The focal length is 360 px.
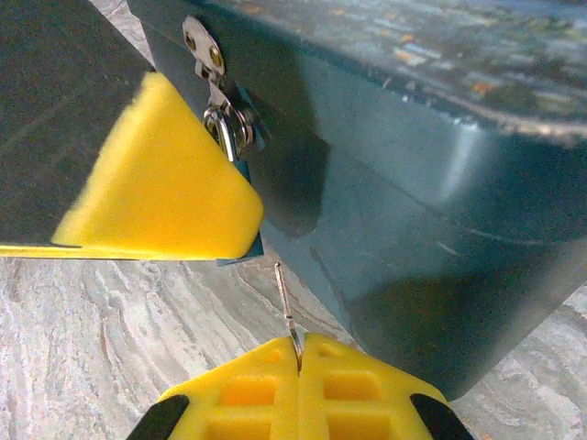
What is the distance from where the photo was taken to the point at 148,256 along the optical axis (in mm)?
68

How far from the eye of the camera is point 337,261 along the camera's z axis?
10.7 centimetres

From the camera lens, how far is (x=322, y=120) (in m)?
0.067

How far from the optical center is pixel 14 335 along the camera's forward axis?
20.8cm

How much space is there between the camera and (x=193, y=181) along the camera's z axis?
7.1cm

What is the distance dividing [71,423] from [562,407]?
0.201 metres

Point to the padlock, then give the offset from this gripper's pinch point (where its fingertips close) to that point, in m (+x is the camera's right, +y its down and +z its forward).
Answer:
(255,247), offset (-0.011, -0.029, -0.005)

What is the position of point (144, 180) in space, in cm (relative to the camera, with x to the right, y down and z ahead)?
(-2.7, -0.7, 6.3)

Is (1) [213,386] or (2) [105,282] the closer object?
(1) [213,386]

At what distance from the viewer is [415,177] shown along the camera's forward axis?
5.5cm

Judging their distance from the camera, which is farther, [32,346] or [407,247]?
[32,346]

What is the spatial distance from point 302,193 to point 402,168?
4.8 centimetres

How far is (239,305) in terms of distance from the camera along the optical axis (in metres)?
0.170

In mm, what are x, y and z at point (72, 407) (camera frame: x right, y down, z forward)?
(-107, 90, 170)

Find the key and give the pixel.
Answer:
[290, 322]

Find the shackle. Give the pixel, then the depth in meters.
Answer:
(227, 128), 0.095 meters

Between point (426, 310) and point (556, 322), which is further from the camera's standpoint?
point (556, 322)

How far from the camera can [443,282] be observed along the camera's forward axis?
6.8 centimetres

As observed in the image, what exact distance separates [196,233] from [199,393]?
0.099ft

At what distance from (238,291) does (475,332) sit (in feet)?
0.391
